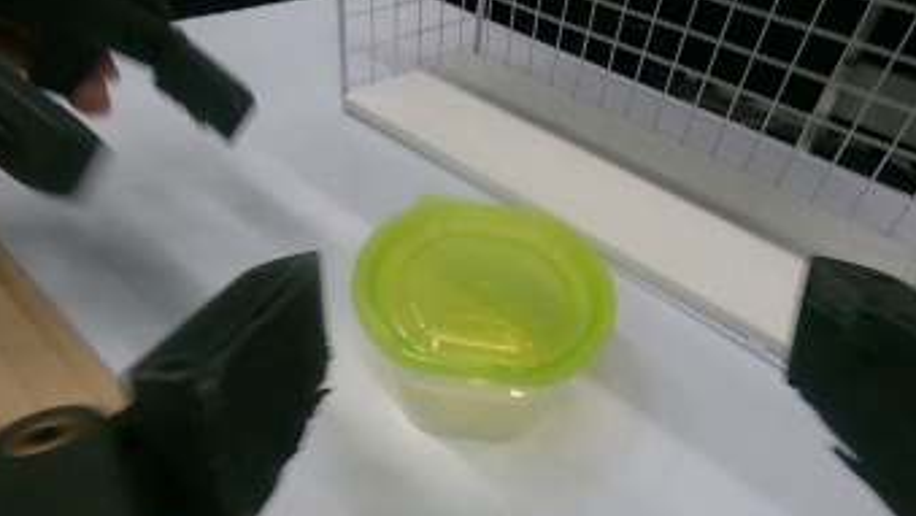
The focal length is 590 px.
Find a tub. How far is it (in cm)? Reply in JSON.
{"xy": [485, 290], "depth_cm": 25.3}
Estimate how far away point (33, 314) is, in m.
0.286
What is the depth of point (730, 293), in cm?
32.6
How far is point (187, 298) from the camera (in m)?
0.289
